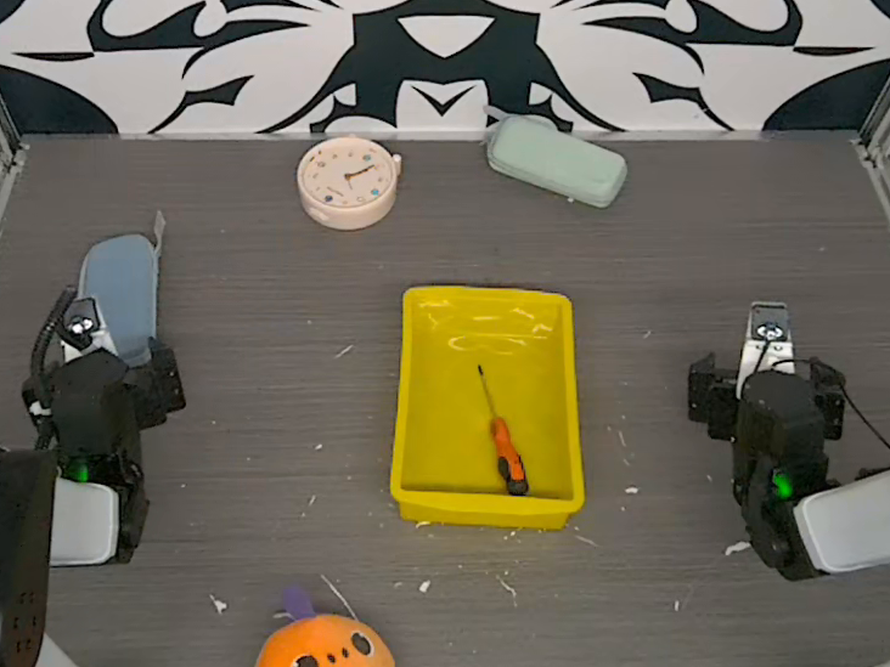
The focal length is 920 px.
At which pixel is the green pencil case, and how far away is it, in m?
(589, 171), 1.167 m
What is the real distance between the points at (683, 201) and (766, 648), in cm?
56.3
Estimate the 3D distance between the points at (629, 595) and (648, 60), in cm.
66.0
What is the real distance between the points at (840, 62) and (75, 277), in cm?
99.3
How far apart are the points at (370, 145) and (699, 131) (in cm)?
46.2
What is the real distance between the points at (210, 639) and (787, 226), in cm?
84.8
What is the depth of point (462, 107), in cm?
124.7
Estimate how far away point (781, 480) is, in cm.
74.8
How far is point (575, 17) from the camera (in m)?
1.146
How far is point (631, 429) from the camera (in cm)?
96.2
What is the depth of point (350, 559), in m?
0.881
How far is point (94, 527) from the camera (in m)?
0.668
